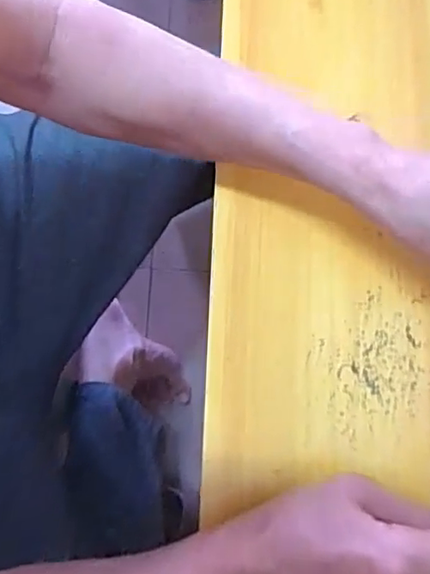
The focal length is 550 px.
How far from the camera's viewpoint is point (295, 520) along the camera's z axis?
13.49 inches

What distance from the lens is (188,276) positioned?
0.89m

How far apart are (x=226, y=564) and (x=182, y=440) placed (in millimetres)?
536

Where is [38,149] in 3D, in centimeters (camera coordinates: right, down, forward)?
(-16.7, -13.5, 51.4)

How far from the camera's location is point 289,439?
392 millimetres

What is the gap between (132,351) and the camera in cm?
74.3

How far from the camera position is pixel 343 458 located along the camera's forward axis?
1.273ft

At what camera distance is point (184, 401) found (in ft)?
2.83

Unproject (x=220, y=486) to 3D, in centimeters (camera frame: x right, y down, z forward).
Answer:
(0.4, 11.8, 38.6)

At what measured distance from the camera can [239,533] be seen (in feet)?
1.16

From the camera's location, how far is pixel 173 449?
0.88m

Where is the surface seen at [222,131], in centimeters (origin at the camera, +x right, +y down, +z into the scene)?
(0.5, -9.8, 32.6)

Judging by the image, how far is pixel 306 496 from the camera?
0.35 m
